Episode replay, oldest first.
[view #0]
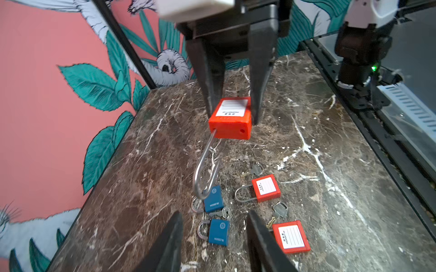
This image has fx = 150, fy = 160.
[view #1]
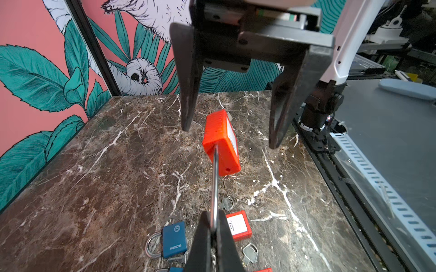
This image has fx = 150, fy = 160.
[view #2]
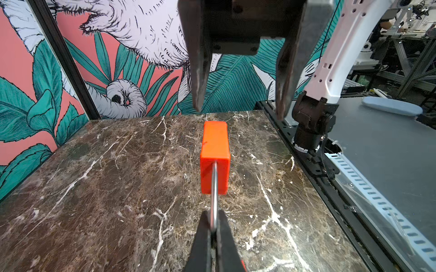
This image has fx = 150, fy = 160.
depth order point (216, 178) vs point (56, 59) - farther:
Point (56, 59).
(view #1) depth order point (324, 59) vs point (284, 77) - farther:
Point (284, 77).
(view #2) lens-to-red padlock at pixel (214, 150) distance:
106 mm.
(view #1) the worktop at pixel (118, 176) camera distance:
379 mm.
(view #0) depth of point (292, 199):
290 mm.
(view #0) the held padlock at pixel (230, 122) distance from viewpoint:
136 mm.
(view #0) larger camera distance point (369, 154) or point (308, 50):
Point (308, 50).
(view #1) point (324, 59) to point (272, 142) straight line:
70 mm.
